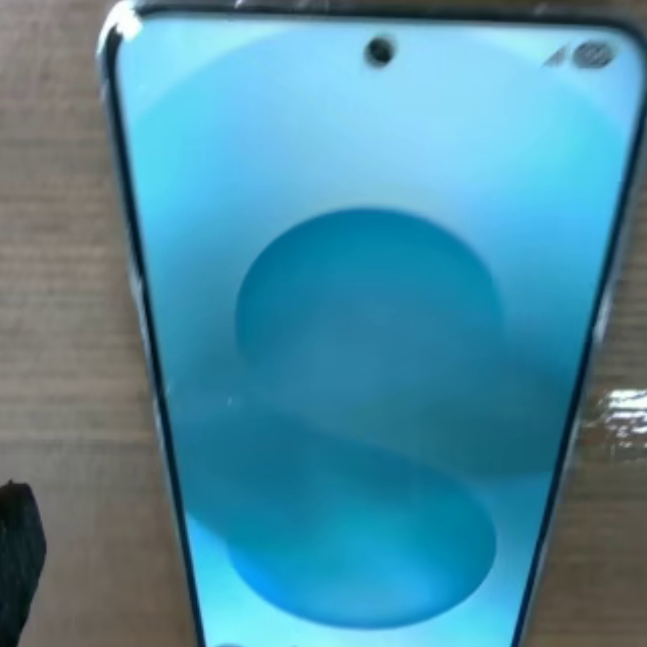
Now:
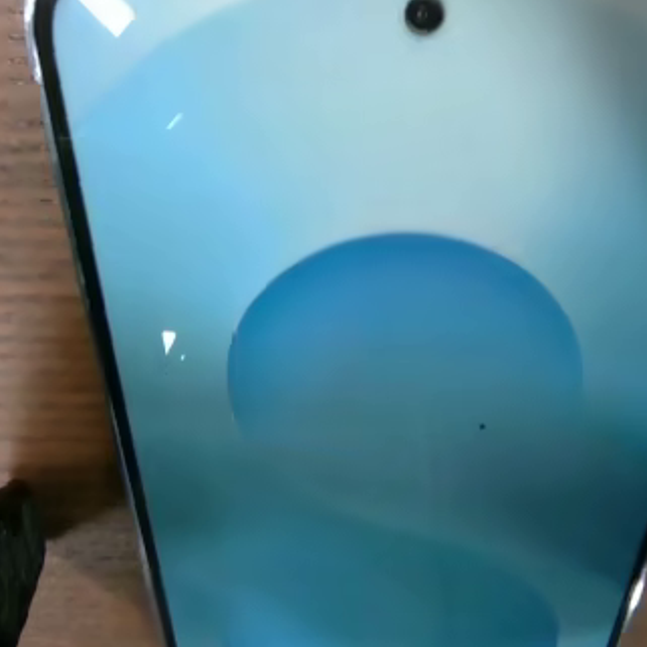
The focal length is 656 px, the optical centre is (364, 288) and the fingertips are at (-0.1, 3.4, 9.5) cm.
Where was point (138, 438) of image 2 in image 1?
[165, 367]
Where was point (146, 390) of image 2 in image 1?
[173, 328]
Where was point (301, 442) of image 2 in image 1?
[290, 370]
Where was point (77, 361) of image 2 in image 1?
[117, 310]
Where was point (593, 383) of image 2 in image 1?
[513, 326]
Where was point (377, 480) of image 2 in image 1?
[349, 401]
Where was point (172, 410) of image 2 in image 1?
[192, 344]
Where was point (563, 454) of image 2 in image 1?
[493, 382]
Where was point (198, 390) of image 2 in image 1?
[213, 329]
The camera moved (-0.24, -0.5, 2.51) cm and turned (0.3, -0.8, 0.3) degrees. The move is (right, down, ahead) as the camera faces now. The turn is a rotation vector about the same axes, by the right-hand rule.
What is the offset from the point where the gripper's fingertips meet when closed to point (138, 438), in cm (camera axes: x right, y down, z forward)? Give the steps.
Same point in image 1: (165, 367)
Lens distortion: small
With the camera's turn undone = (165, 367) rotated by (-0.3, 0.8, -0.3) degrees = (175, 371)
Disparity in y = 371 - 438 = -67 px
Pixels from centre = 371 - 288 = 83 px
Depth = (focal length × move down - pixels from centre × move ahead) / disparity = (656 × (-0.5) - 83 × 2.51) / (-67) = (-328 - 208.33) / (-67) = -536.33 / (-67) = 8.0 cm
Right of the camera = (x - centre x) × depth / focal length = (138 - 364) × 8.0 / 656 = -2.8 cm
Down from the camera = (y - centre y) × depth / focal length = (438 - 288) × 8.0 / 656 = 1.8 cm
Offset = (right, down, depth) - fingertips = (-2.8, 1.8, 8.0) - (-0.1, 3.4, 9.5) = (-2.7, -1.6, -1.5) cm
Between the fingers? no
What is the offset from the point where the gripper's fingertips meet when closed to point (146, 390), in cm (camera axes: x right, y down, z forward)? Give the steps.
Same point in image 1: (173, 328)
Lens distortion: small
With the camera's turn undone = (173, 328) rotated by (-0.3, 0.8, -0.3) degrees = (183, 332)
Disparity in y = 332 - 390 = -58 px
Pixels from centre = 332 - 288 = 44 px
Depth = (focal length × move down - pixels from centre × move ahead) / disparity = (656 × (-0.5) - 44 × 2.51) / (-58) = (-328 - 110.44) / (-58) = -438.44 / (-58) = 7.6 cm
Right of the camera = (x - centre x) × depth / focal length = (146 - 364) × 7.6 / 656 = -2.5 cm
Down from the camera = (y - centre y) × depth / focal length = (390 - 288) × 7.6 / 656 = 1.2 cm
Offset = (right, down, depth) - fingertips = (-2.5, 1.2, 7.6) - (-0.1, 3.4, 9.5) = (-2.4, -2.2, -1.9) cm
Between the fingers? no
